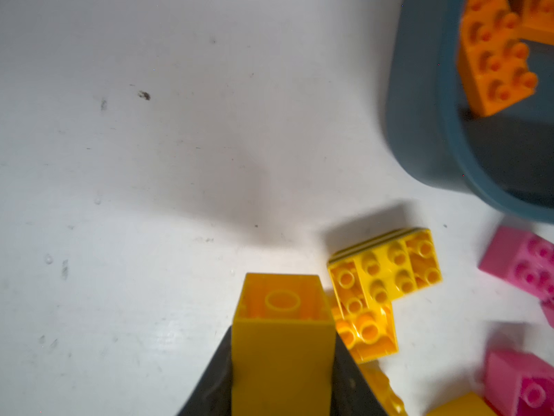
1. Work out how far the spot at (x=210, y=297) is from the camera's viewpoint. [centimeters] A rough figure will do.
Looks like 15 centimeters.
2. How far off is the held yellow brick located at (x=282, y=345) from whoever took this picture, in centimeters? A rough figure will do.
7 centimeters, roughly.
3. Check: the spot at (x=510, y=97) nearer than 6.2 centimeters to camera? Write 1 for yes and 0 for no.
0
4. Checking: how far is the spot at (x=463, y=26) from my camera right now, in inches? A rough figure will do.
About 5 inches.
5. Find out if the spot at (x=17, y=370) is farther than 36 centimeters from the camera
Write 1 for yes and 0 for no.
0
